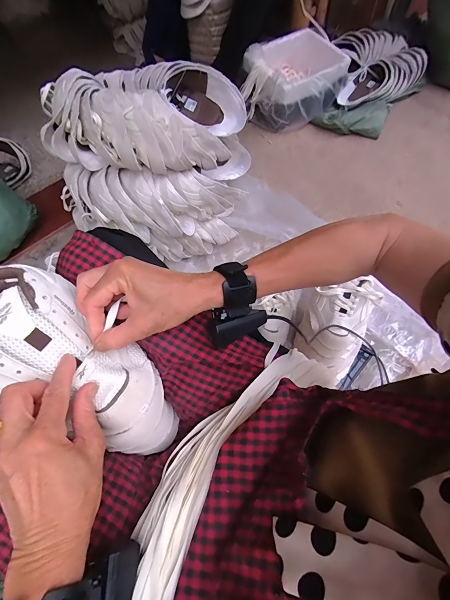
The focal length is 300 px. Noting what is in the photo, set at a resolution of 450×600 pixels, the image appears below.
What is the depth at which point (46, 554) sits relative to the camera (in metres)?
0.207

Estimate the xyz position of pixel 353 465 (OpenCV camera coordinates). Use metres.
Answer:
(0.087, 0.112, 0.201)

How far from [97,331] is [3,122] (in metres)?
1.429

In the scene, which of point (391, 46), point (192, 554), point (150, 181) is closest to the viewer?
point (192, 554)

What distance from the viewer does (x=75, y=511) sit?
224 millimetres

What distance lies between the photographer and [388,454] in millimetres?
193

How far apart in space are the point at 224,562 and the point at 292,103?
1.236 metres

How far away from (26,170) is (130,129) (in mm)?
582

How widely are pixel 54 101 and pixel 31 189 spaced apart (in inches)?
17.07

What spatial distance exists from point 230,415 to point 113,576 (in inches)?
6.06

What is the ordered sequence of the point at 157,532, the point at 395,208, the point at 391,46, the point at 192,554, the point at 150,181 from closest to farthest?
the point at 192,554 < the point at 157,532 < the point at 150,181 < the point at 395,208 < the point at 391,46

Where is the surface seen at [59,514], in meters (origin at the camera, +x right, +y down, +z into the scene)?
(-0.123, 0.159, 0.219)

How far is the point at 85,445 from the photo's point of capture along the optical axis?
251 mm

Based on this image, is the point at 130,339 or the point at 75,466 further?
the point at 130,339

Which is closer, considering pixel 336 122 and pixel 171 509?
pixel 171 509

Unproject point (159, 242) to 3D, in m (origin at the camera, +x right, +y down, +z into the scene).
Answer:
(-0.180, -0.159, 0.815)

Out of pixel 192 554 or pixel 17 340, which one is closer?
pixel 192 554

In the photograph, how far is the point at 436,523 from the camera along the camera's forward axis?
0.476ft

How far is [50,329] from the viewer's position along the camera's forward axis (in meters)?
0.288

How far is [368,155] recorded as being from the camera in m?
1.128

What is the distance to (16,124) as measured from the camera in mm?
1206

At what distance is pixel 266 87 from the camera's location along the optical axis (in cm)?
102.3

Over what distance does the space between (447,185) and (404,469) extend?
4.123 feet
